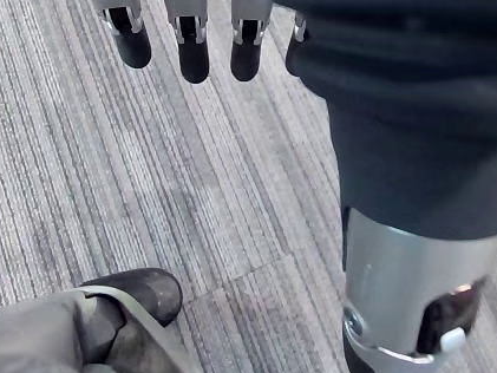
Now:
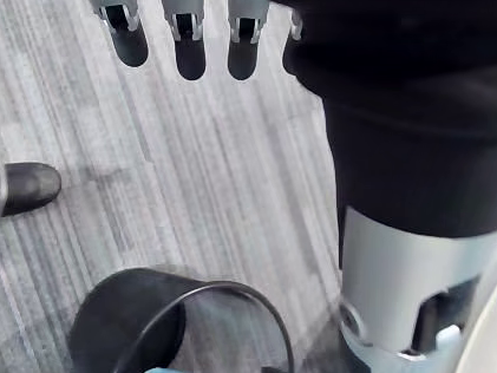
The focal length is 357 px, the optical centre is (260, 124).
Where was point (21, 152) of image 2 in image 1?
[132, 257]
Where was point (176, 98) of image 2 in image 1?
[311, 163]
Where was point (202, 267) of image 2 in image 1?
out of view
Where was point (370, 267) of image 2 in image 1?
on the gripper
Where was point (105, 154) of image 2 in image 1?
[232, 248]
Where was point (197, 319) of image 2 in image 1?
out of view
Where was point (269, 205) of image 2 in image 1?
hidden
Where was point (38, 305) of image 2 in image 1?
out of view
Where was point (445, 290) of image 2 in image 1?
on the gripper
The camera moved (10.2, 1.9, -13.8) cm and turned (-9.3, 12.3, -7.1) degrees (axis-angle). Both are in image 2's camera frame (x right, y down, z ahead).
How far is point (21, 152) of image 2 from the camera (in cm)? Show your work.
Match in image 1: (132, 257)
Lens distortion: small
With the camera's turn undone = (132, 257) rotated by (9.3, -12.3, 7.1) degrees = (32, 183)
Shift in y = 183 − 152 = 31 px
Pixels from centre = 183 − 124 = 59 px
Depth = (focal length × move down − pixels from centre × move ahead) ÷ shift = (357 × 1.9 − 59 × (-13.8)) ÷ 31 = (678.3 − (-814.2)) ÷ 31 = 1492.5 ÷ 31 = 48.1 cm
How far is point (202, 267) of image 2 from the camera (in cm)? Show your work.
Match in image 1: out of view, so can't triangulate
Depth ≈ 59.7 cm
